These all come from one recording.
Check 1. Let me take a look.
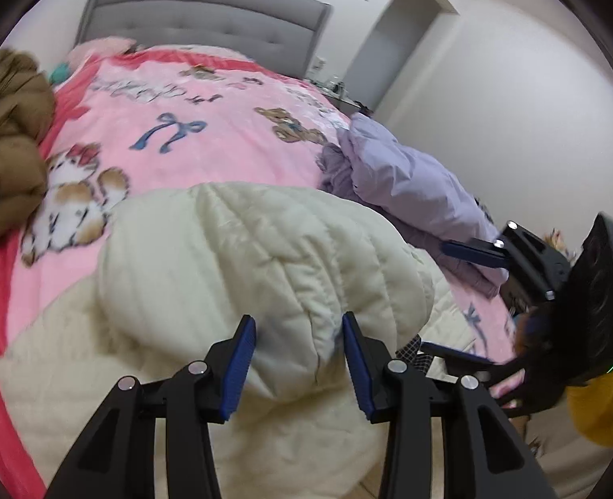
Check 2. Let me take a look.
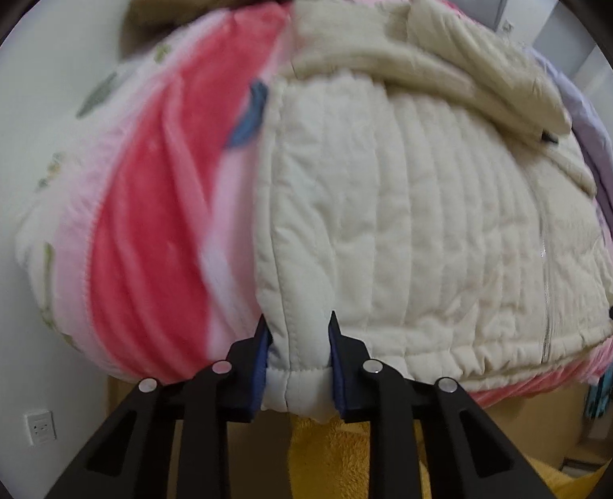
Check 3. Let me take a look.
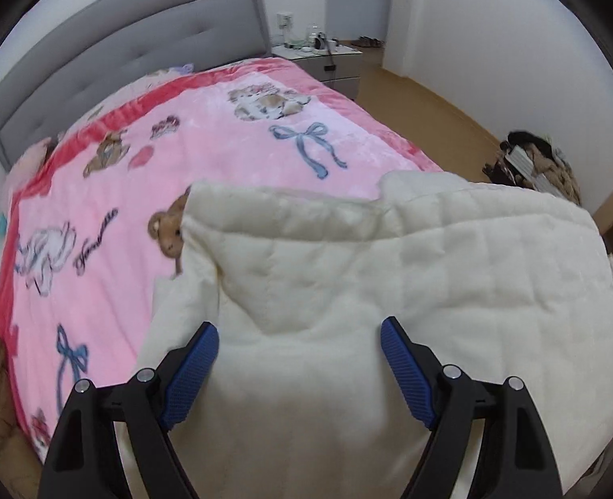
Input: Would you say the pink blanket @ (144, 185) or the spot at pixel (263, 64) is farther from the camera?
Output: Of the pink blanket @ (144, 185) and the spot at pixel (263, 64), the more remote from the camera is the spot at pixel (263, 64).
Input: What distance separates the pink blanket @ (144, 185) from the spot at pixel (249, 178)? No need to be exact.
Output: The distance of the pink blanket @ (144, 185) from the spot at pixel (249, 178) is about 23 cm.
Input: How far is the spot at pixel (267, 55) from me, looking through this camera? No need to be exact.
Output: Relative to the camera, the spot at pixel (267, 55) sits at a depth of 96 cm.
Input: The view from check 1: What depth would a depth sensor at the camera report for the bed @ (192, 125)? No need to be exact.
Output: The bed @ (192, 125) has a depth from the camera of 45 cm.
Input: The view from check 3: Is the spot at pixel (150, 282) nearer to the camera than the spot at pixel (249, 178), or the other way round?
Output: Comparing the spot at pixel (249, 178) with the spot at pixel (150, 282), the nearer to the camera is the spot at pixel (150, 282).
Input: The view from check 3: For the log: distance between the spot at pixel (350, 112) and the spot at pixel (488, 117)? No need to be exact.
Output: From the spot at pixel (350, 112) to the spot at pixel (488, 117) it is 166 cm.
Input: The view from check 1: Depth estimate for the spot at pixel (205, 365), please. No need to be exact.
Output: The camera's distance to the spot at pixel (205, 365) comes out to 7 cm.
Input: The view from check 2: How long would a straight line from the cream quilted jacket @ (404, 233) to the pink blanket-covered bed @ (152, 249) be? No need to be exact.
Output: The straight-line distance between the cream quilted jacket @ (404, 233) and the pink blanket-covered bed @ (152, 249) is 17 cm.
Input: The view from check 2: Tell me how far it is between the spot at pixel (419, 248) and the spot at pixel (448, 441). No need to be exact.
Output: The spot at pixel (419, 248) and the spot at pixel (448, 441) are 12 cm apart.
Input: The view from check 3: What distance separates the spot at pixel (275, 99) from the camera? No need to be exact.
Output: Looking through the camera, the spot at pixel (275, 99) is about 58 cm away.
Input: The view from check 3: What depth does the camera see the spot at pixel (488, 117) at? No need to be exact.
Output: The spot at pixel (488, 117) sits 132 cm from the camera.
